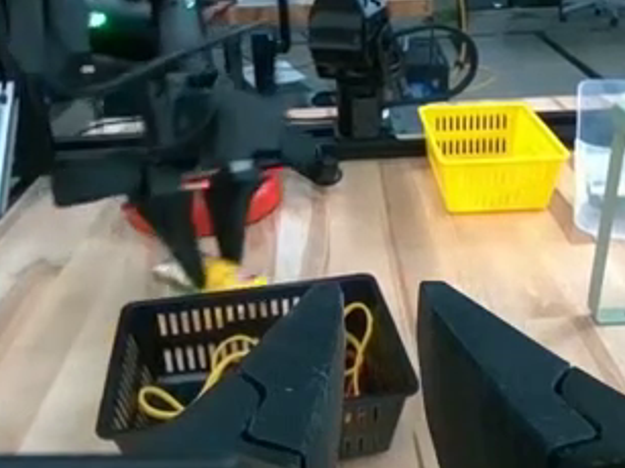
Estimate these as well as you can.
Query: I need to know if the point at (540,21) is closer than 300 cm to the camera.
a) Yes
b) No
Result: b
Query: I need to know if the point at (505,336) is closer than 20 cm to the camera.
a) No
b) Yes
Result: b
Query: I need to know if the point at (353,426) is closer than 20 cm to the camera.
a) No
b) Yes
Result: a
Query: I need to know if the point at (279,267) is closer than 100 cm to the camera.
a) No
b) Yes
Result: b
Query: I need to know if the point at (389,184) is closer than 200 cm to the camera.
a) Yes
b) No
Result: a
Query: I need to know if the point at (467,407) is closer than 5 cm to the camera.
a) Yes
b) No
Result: b
